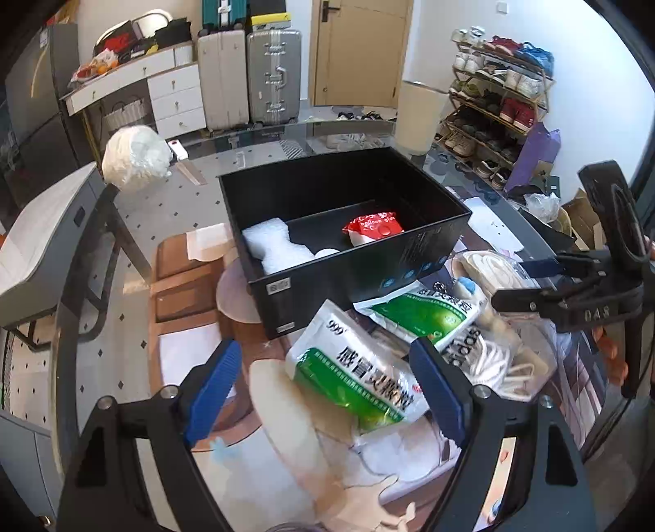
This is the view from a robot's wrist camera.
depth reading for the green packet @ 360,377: 13 cm
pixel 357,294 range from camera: 18 cm
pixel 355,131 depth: 46 cm
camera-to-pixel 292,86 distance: 129 cm
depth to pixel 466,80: 113 cm
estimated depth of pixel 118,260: 73 cm
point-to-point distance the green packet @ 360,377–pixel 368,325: 6 cm
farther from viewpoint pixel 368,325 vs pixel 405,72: Pixel 405,72
